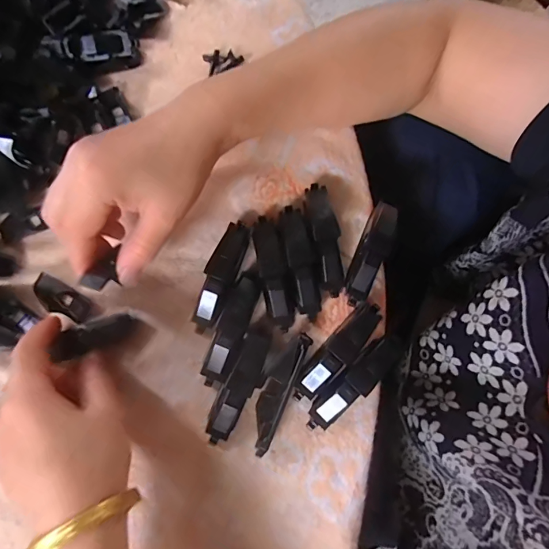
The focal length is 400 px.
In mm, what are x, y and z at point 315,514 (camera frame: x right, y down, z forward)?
(26, 155, 257)

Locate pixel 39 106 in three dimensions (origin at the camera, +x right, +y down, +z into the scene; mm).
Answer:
(-178, -128, 300)

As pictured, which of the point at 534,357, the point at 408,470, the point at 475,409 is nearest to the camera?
the point at 534,357

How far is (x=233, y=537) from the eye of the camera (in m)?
0.26

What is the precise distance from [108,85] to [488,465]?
379 millimetres

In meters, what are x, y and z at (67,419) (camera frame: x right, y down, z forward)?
(-0.111, 0.077, 0.211)

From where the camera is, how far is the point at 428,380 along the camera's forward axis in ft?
1.08

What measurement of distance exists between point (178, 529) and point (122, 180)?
0.22 metres

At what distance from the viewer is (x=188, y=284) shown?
0.937ft

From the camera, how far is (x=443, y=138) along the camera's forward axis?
0.34 meters

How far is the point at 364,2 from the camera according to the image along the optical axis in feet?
3.78

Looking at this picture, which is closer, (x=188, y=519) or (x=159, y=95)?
(x=188, y=519)

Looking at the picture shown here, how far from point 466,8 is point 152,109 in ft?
0.80

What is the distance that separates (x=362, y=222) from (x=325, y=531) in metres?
0.21

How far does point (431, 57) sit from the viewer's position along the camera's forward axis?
27.9 centimetres

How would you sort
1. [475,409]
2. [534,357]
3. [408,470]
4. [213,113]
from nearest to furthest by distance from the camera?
[213,113] → [534,357] → [475,409] → [408,470]

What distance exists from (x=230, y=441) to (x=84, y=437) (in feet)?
0.31

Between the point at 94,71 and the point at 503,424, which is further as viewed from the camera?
the point at 94,71

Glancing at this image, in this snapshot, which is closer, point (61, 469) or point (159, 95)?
point (61, 469)

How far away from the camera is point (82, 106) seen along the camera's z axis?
0.30m

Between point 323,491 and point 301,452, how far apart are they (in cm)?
2.8

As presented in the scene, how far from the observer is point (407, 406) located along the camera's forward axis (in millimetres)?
317

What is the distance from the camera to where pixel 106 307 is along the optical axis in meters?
0.28
